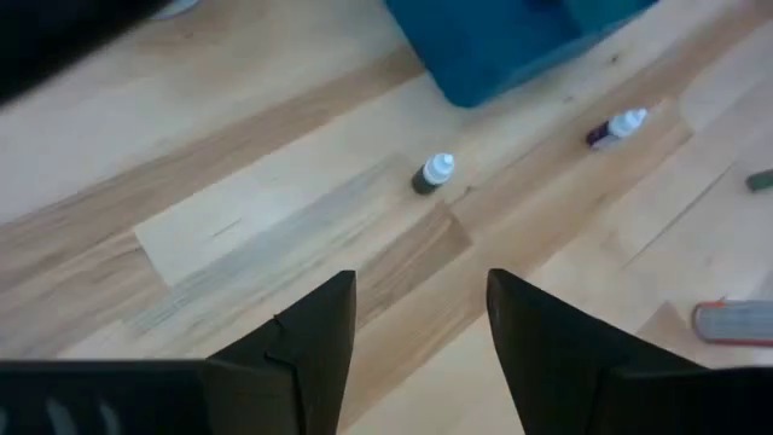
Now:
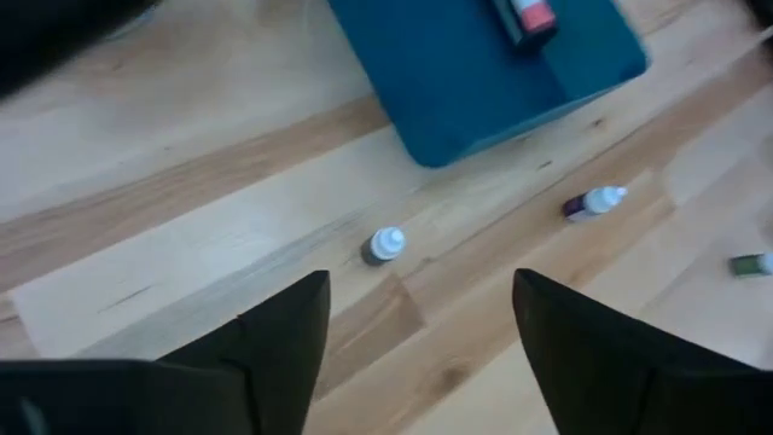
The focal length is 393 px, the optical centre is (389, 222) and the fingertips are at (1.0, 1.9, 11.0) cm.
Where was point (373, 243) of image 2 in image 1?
[426, 169]
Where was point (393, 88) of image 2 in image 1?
[425, 37]
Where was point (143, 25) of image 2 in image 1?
out of view
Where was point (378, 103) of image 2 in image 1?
[412, 52]
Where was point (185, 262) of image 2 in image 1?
[266, 199]
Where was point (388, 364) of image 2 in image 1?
[443, 278]
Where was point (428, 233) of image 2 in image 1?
[469, 165]
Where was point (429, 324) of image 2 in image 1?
[476, 243]
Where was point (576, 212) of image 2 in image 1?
[601, 138]
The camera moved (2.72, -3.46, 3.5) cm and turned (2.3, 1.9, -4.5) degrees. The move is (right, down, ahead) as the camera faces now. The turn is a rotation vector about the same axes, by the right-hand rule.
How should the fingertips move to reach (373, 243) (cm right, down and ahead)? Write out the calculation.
In image 1: (426, 169)
Lens distortion: small
With the camera's turn undone = (426, 169) rotated by (-2.3, -1.9, 4.5) degrees = (416, 188)
Shift in y = 188 − 243 = -55 px
Pixels from centre = 188 − 222 = -34 px
Depth = (focal length × move down − pixels from centre × move ahead) / shift = (393 × (-3.46) − (-34) × 3.5) / (-55) = (-1359.78 − (-119)) / (-55) = -1240.78 / (-55) = 22.6 cm
Right of the camera = (x − centre x) × depth / focal length = (373 − 389) × 22.6 / 393 = -0.9 cm
Down from the camera = (y − centre y) × depth / focal length = (243 − 222) × 22.6 / 393 = 1.2 cm
Offset = (right, down, depth) − fingertips = (-0.9, 1.2, 22.6) − (1.0, 1.9, 11.0) = (-1.9, -0.7, 11.6) cm
Between the fingers? no
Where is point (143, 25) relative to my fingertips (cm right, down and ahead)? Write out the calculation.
In image 1: out of view, so can't triangulate
Estimated depth ≈ 24.8 cm
Right of the camera ≈ -15.8 cm
Down from the camera ≈ -12.6 cm
Offset = (right, down, depth) − fingertips = (-15.8, -12.6, 24.8) − (1.0, 1.9, 11.0) = (-16.8, -14.5, 13.8) cm
Between the fingers? no
